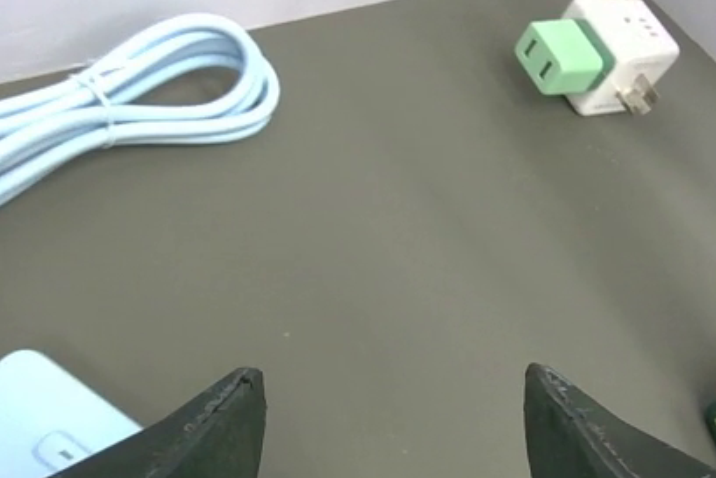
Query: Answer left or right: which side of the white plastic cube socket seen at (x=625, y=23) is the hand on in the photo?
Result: Left.
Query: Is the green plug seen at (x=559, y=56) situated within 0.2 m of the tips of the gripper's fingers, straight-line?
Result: No.
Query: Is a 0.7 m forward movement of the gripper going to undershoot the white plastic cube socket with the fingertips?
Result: No.
